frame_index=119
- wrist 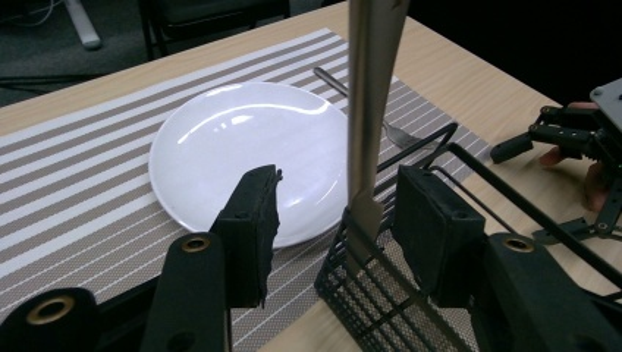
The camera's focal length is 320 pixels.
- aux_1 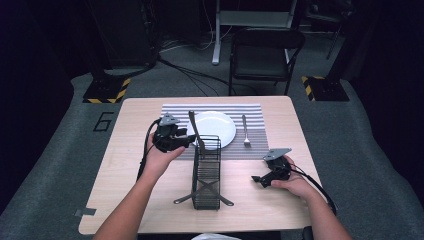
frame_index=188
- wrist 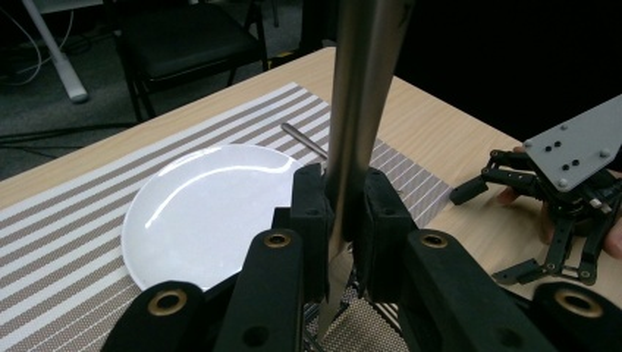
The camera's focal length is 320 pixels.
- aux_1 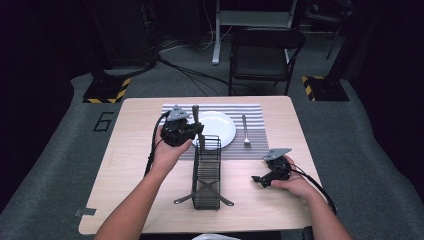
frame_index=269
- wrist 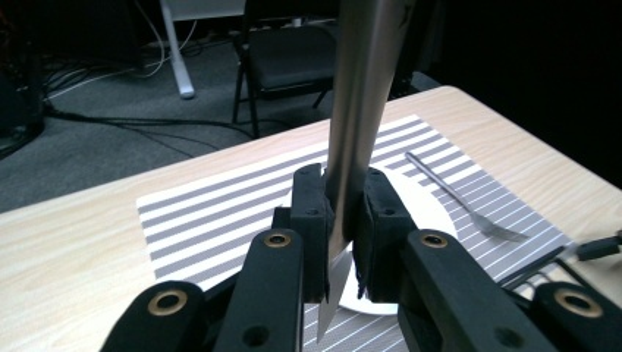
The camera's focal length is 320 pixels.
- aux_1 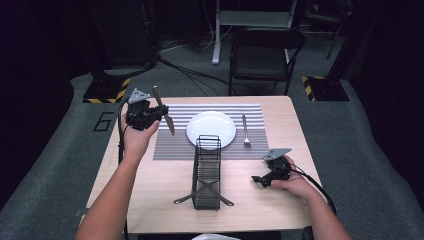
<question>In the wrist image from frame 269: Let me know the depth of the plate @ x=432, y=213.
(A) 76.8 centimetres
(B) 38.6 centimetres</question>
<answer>(B)</answer>
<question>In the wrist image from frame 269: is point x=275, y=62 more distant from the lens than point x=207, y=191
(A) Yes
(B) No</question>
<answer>(A)</answer>
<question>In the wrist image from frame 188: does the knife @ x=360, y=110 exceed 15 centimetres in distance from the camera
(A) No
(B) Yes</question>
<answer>(A)</answer>
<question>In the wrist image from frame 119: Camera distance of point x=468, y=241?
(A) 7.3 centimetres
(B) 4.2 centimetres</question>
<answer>(A)</answer>
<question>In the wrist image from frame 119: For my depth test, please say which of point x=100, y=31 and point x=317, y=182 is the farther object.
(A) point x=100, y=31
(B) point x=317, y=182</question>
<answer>(A)</answer>
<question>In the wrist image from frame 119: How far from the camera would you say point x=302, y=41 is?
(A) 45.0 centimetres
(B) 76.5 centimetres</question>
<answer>(A)</answer>
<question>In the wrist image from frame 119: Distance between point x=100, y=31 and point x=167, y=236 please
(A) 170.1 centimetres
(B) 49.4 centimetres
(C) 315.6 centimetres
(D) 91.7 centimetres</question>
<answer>(A)</answer>
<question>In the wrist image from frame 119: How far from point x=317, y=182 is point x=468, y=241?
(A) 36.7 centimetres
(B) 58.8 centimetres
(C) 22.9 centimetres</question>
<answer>(C)</answer>
